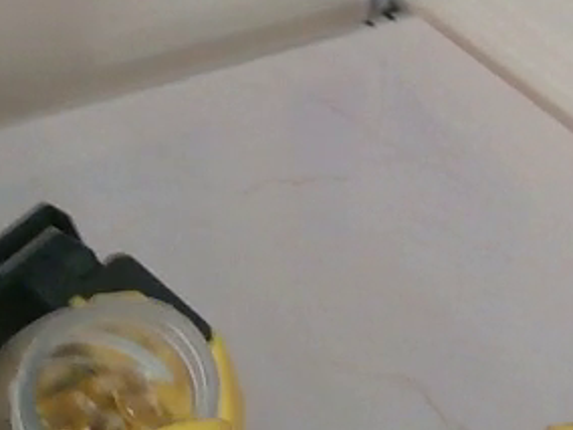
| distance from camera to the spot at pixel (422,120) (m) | 0.734 |
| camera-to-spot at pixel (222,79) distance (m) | 0.787 |
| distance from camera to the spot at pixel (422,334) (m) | 0.549 |
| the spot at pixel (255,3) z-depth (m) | 0.869 |
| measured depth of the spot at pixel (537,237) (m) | 0.615 |
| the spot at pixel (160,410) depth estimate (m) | 0.213 |
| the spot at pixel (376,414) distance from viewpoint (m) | 0.503 |
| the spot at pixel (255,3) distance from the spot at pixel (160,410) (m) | 0.714 |
